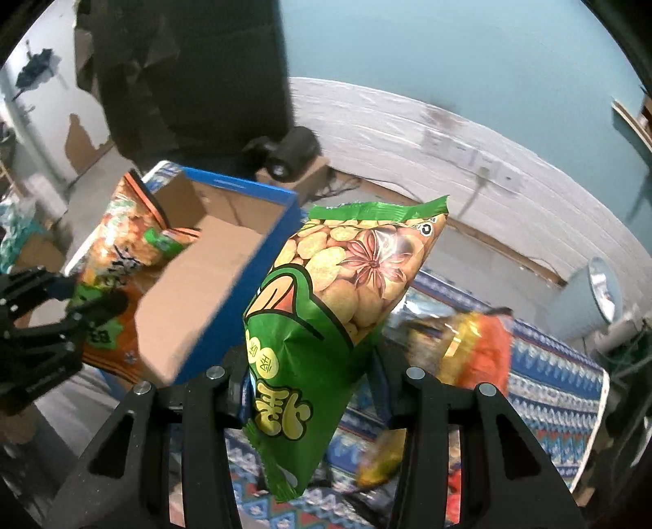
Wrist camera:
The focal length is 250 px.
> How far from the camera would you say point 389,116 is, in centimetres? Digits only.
67
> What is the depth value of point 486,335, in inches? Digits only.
9
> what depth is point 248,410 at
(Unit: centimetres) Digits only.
7
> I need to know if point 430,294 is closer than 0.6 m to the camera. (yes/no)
yes
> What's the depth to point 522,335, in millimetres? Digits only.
264
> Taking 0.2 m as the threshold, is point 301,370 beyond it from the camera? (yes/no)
no
